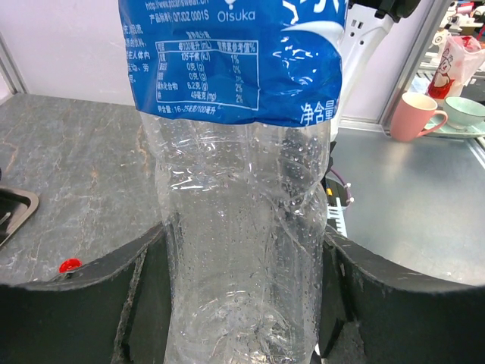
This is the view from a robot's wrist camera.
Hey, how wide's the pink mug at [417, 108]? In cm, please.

Around 12 centimeters

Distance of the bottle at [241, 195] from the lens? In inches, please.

Around 4 inches

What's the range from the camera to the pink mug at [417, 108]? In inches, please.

Around 27 inches

